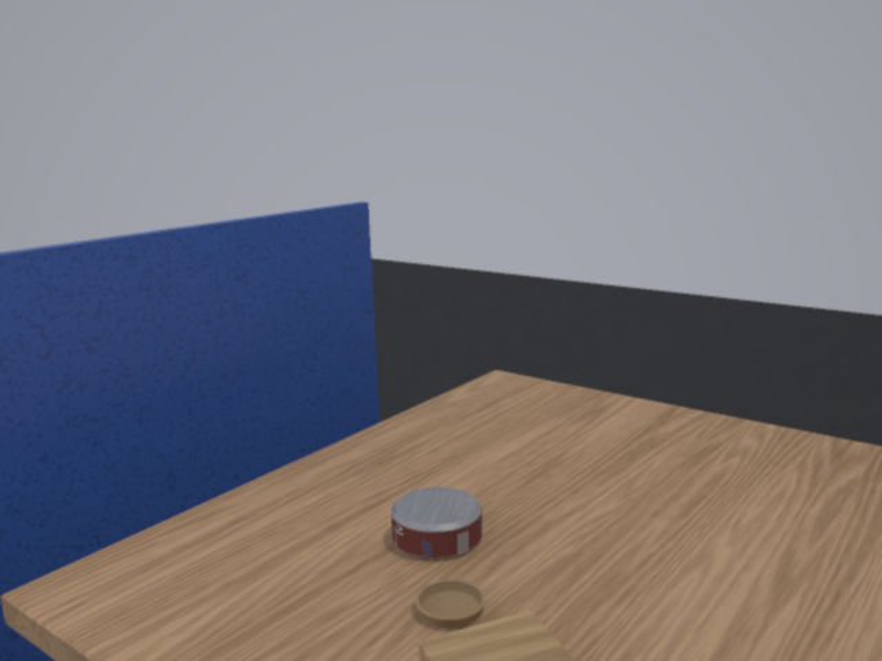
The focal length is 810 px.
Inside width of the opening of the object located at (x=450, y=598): 2 inches
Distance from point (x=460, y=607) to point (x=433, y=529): 3 inches
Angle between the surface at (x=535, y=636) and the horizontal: 0°
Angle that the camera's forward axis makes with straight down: 75°
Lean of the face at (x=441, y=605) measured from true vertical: 90°
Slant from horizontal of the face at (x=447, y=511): 0°
